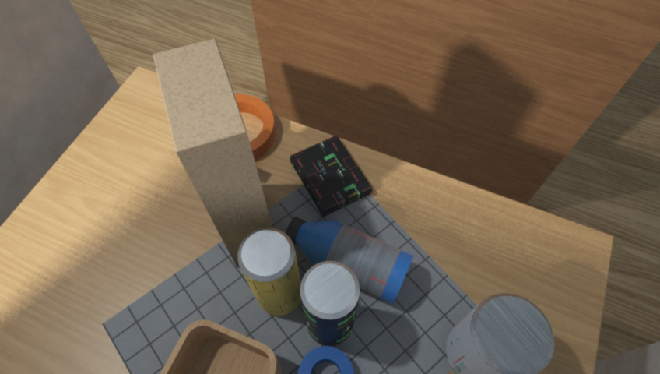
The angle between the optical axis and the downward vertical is 29°.
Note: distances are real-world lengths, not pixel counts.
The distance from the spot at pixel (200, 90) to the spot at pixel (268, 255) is 6.2 inches.
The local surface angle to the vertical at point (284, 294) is 0°.
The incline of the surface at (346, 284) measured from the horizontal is 0°.
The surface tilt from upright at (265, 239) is 90°.
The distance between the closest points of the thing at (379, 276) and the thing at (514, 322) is 2.7 inches.
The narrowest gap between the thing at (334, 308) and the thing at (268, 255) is 0.6 inches.
